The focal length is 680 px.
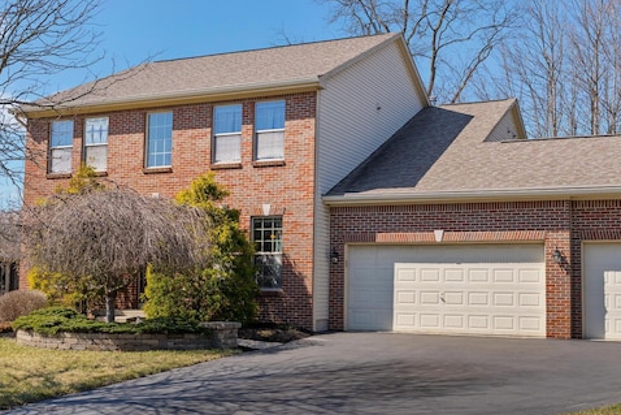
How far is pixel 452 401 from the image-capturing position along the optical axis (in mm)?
7932

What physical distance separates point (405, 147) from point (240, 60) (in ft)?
18.5

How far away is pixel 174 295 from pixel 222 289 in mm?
1021

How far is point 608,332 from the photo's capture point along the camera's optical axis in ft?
46.8

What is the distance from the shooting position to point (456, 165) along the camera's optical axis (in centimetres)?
1733

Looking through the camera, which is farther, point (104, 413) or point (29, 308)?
point (29, 308)

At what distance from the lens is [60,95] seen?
703 inches

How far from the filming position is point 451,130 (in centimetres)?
2069

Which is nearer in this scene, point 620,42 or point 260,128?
point 260,128

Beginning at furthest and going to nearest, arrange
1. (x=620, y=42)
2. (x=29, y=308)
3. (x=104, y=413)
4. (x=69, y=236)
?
(x=620, y=42) > (x=29, y=308) > (x=69, y=236) > (x=104, y=413)

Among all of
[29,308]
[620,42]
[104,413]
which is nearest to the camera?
[104,413]

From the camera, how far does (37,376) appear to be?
9787 millimetres

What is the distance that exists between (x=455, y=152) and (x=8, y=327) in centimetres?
1179

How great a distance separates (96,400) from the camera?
8.44 metres

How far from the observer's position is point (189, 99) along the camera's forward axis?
1798cm

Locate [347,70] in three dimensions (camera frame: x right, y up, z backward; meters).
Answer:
(0.98, 3.57, -18.02)

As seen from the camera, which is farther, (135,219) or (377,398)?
(135,219)

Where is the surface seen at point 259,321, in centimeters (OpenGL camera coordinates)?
(-122, -273, -1630)

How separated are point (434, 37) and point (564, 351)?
23070mm

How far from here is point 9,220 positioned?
34.5ft

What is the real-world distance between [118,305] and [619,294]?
12462mm

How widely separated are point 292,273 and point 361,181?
10.2ft

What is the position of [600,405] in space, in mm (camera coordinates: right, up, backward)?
(3288, -2235, -7535)
